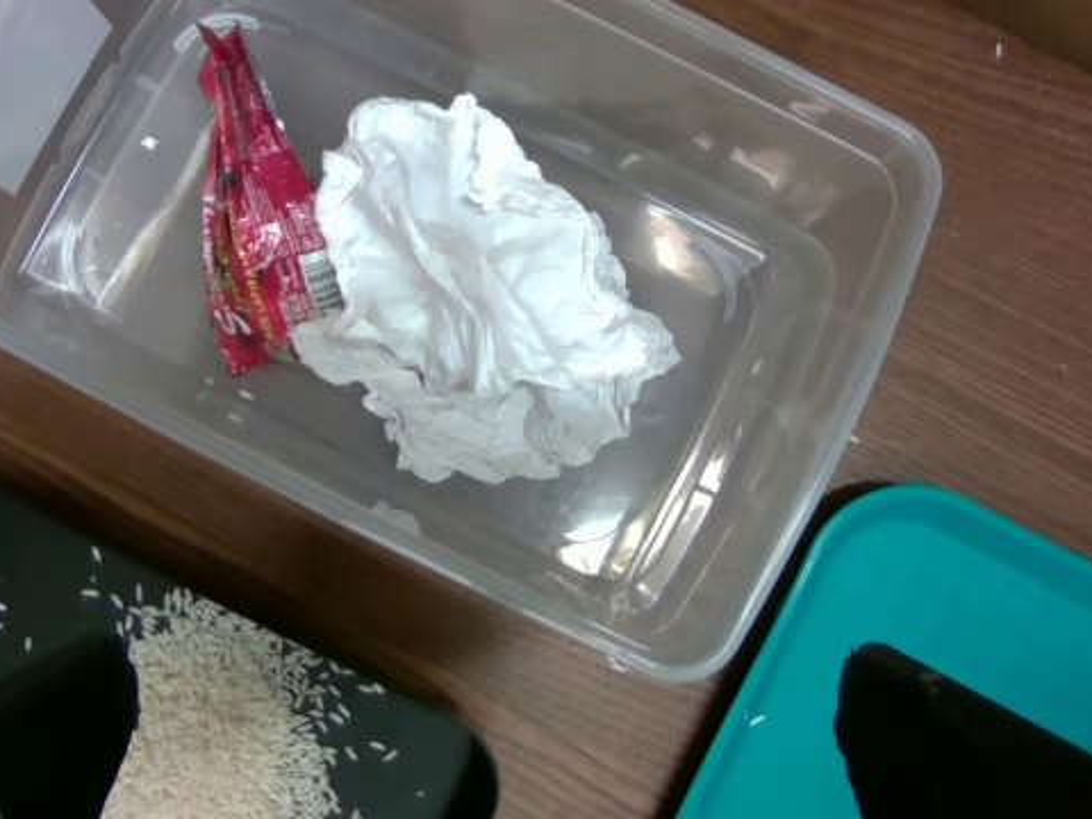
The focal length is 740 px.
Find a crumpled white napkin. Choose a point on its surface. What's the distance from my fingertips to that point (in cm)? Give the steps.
Where the fingertips would meet: pixel (481, 673), depth ~ 9.5 cm
Crumpled white napkin: pixel (476, 283), depth ~ 29.1 cm
Forward = object depth - fingertip depth = 29.1 - 9.5 = 19.6 cm
Right of the fingertips ~ -0.4 cm
Down from the fingertips ~ -8.4 cm
Total distance = sqrt(forward**2 + right**2 + down**2) = sqrt(19.6**2 + (-0.4)**2 + (-8.4)**2) = 21.3 cm
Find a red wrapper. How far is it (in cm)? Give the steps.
Position in the image: (249, 208)
Opposite edges: (204, 203), (308, 178)
Apparent size = sqrt((308 - 204)**2 + (203 - 178)**2) = 107 px
Actual size ~ 4.3 cm
Depth = focal length * actual size / apparent size = 740 * 4.3 / 107 = 29.7 cm
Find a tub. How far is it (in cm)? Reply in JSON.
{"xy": [829, 208], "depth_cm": 29.5}
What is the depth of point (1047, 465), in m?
0.33
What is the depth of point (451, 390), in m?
0.30
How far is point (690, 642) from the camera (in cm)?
22.0
